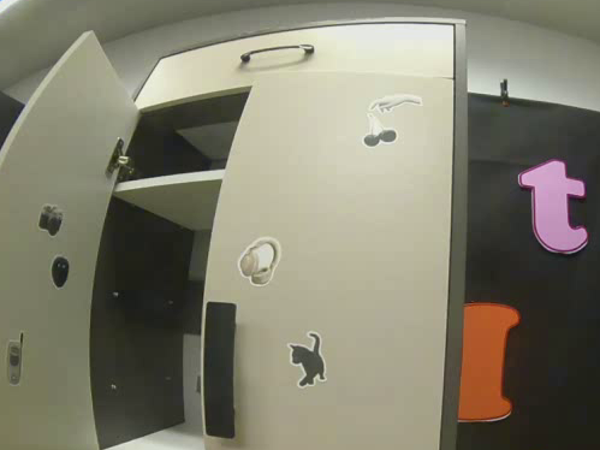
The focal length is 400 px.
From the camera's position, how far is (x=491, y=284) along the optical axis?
2.711 ft

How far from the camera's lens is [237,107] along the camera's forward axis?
0.619m

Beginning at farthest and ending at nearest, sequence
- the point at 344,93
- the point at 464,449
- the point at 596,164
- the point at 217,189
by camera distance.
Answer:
the point at 596,164
the point at 464,449
the point at 217,189
the point at 344,93

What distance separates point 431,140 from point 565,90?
1.823m

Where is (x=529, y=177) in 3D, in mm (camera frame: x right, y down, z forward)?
(605, -176, 915)

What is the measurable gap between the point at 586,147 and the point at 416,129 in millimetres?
860

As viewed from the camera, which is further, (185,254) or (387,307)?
(185,254)

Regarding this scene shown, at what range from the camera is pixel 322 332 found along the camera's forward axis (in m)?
0.372

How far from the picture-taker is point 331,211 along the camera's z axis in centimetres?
41.7

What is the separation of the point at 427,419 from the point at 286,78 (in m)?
0.511

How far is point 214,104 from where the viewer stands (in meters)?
0.617

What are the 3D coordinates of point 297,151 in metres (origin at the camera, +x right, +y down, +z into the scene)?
(-0.007, -0.100, 0.456)

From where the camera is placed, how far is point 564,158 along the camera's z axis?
0.919 meters

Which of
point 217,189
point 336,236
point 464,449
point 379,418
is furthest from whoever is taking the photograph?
point 464,449

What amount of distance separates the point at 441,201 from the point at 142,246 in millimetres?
507

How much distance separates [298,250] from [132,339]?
389 millimetres

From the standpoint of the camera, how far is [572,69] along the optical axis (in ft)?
5.437

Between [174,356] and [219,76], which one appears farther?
[174,356]

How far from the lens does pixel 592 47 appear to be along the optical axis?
5.619ft

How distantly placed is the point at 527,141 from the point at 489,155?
140 millimetres

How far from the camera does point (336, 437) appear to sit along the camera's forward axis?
1.087 feet

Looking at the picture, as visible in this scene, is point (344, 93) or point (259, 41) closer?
point (344, 93)

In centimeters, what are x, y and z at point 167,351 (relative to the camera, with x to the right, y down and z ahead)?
(-27.2, 25.7, 69.0)
